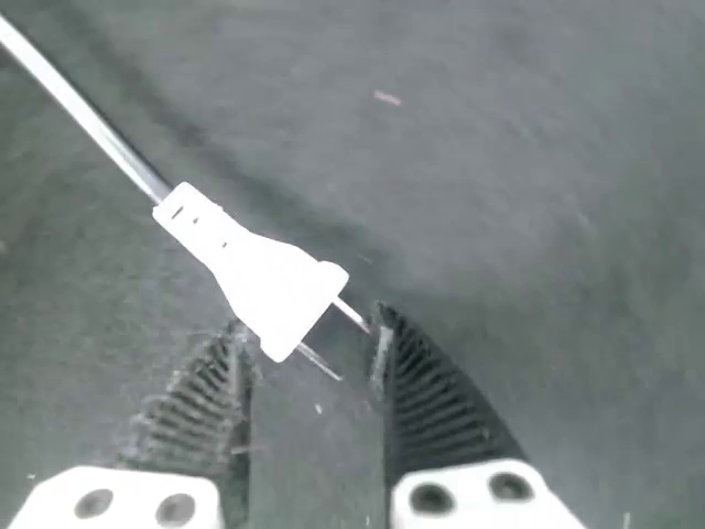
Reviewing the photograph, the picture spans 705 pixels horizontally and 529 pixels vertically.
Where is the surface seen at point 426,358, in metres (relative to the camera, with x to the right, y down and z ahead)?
(0.017, 0.022, 0.106)

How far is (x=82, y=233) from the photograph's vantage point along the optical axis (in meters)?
0.121

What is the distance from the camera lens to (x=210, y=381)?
3.89 inches

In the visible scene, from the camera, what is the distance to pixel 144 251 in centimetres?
12.3

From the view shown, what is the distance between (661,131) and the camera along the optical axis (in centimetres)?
11.3

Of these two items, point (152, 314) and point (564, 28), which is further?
point (152, 314)

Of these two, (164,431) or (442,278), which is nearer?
(164,431)

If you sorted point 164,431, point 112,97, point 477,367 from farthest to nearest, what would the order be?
point 477,367 → point 112,97 → point 164,431

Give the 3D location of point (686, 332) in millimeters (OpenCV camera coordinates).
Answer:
(90, 20, 132)

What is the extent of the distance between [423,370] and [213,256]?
5.3 centimetres

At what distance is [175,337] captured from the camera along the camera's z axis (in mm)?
132

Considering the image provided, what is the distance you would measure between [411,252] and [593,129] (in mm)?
49

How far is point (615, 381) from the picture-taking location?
137mm

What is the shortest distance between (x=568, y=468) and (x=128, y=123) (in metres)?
0.150

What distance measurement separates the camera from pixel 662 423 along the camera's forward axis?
14.2 centimetres

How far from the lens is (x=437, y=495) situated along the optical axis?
0.251ft

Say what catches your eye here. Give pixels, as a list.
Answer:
- white two-prong plug (264,281)
